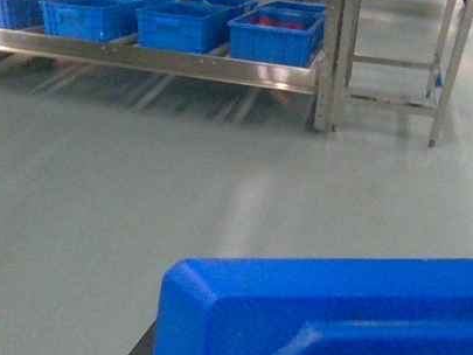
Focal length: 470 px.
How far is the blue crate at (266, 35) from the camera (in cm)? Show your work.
Physical size ~ 40.7 cm
Edges: (230, 31), (321, 42)
Size in pixels = sqrt((321 - 230)**2 + (42 - 31)**2) = 92 px
Depth = focal length * physical size / size in pixels = 470 * 40.7 / 92 = 207.9 cm
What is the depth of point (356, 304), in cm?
6.4
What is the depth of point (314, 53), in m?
2.166
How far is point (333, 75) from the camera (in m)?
2.181
